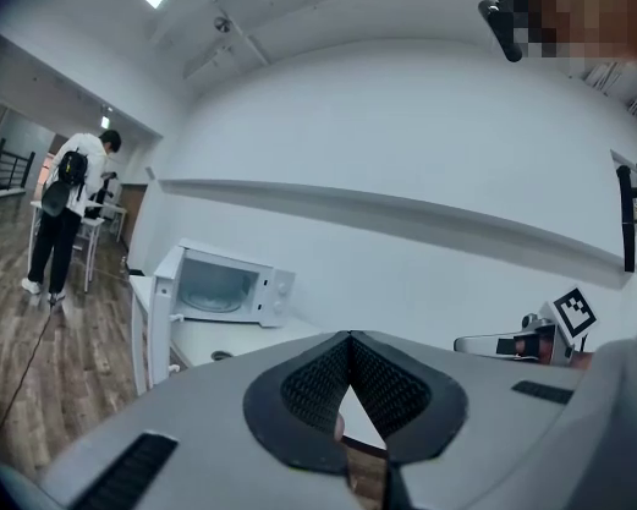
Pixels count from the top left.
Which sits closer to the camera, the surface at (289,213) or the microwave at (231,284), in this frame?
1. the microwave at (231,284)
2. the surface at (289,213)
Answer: 1
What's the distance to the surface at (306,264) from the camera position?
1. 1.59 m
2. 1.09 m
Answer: 2
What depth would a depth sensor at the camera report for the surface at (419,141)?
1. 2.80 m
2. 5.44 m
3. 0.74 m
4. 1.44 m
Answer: 3
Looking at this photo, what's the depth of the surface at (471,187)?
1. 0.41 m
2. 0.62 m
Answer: 2
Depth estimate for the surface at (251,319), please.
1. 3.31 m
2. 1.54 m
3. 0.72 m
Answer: 3
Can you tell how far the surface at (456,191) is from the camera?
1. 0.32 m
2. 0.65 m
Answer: 2
